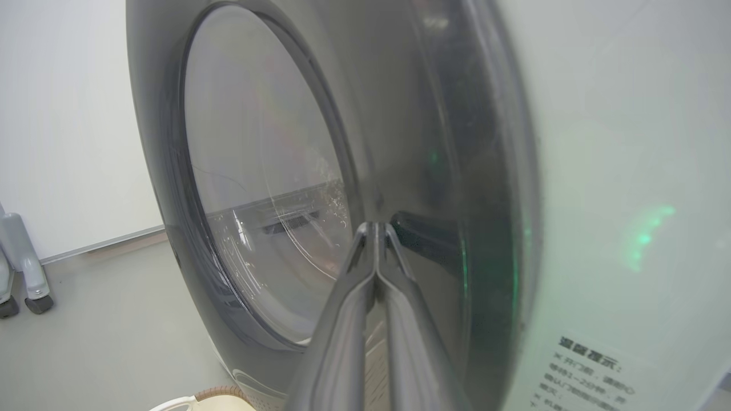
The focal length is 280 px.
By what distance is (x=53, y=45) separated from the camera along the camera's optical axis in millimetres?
703

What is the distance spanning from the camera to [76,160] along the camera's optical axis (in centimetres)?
80.7

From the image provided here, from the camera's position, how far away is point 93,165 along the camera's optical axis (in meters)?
0.832

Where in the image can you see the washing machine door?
(433, 143)

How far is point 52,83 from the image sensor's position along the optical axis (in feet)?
2.383

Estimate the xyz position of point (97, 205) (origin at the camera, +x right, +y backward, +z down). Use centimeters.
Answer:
(-84.2, -86.1, 0.4)

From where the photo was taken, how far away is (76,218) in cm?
84.2

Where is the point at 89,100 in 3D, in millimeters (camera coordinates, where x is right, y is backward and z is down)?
(-797, -784, -301)

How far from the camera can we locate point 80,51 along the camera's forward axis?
0.741 m

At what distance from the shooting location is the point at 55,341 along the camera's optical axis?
58.9 cm

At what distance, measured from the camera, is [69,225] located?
84.1 centimetres
